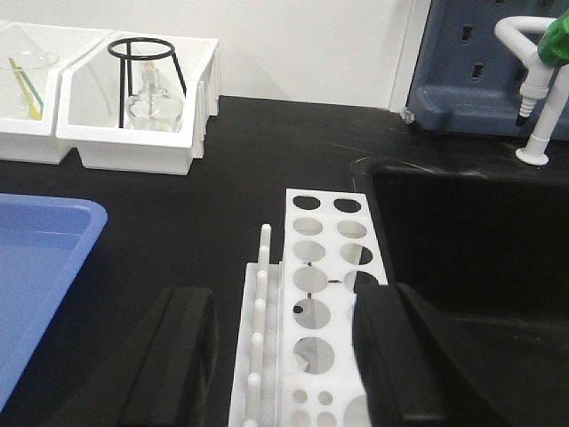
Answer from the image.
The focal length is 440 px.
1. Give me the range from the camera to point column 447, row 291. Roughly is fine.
around 71 centimetres
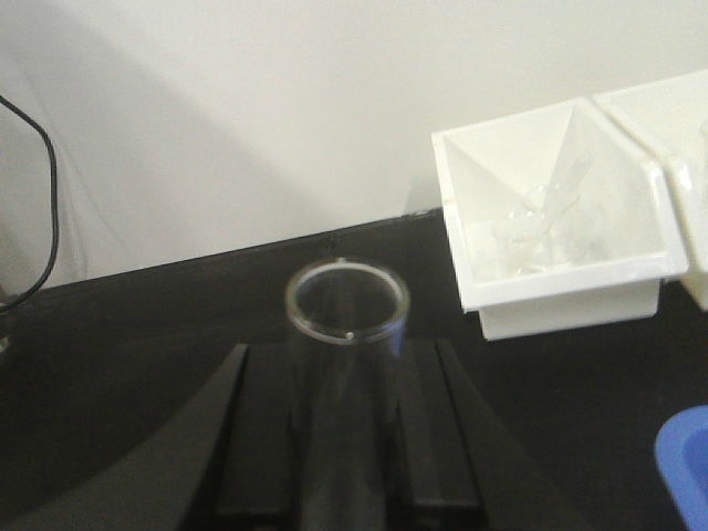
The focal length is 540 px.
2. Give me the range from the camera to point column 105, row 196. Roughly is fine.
around 71 centimetres
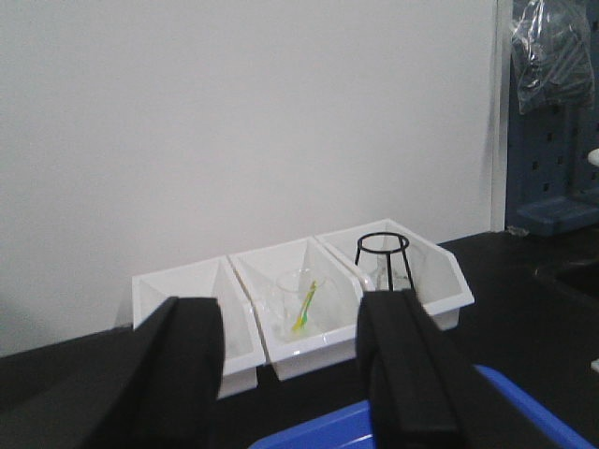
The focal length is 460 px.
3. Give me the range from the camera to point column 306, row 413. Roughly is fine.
around 57 centimetres
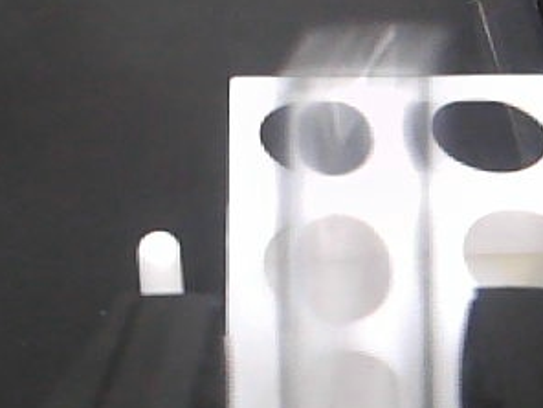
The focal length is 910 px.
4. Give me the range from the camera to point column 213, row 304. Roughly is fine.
around 11 centimetres
